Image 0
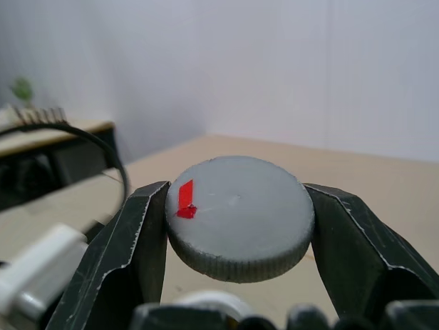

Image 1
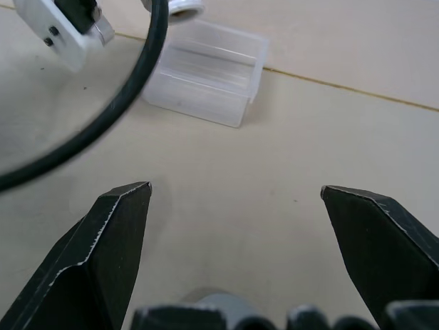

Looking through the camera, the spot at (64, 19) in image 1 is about one hundred sixty-one millimetres away.
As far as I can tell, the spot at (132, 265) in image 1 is eighty-two millimetres from the camera.
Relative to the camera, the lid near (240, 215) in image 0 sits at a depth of eighty-four millimetres.
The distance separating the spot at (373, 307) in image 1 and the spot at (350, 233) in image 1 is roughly twenty millimetres.
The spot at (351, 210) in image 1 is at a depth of eighty-five millimetres.
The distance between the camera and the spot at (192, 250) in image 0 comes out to seventy-seven millimetres.
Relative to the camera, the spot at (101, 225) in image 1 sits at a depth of sixty-four millimetres.
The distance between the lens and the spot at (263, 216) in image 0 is eighty-four millimetres.
